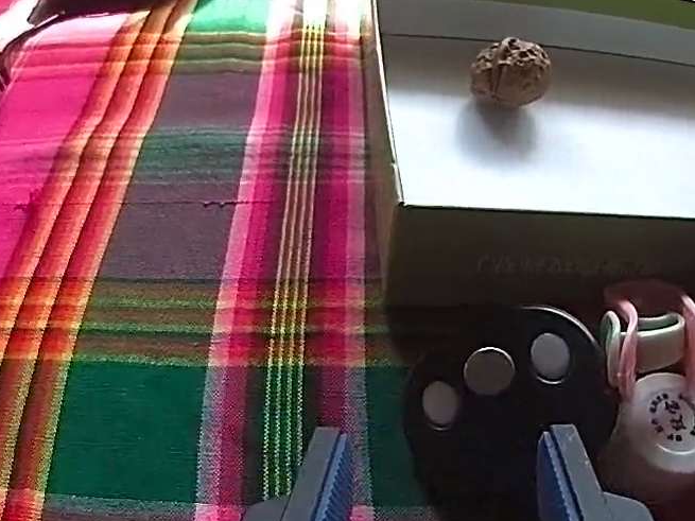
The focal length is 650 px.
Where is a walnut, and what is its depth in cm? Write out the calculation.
Location: (513, 70)
Endpoints: (471, 69), (549, 78)
Size in pixels = sqrt((549 - 471)^2 + (78 - 69)^2) = 79 px
Real size ≈ 2.8 cm
Depth = focal length * real size / size in pixels = 650 * 2.8 / 79 = 23.0 cm
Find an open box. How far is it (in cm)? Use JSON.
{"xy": [688, 259], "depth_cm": 16.8}
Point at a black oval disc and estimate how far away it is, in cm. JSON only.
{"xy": [509, 397], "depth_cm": 13.7}
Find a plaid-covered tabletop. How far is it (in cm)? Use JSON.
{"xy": [189, 216], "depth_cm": 18.3}
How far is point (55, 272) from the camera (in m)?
0.162
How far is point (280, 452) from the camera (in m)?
0.141
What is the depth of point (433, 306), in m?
0.172
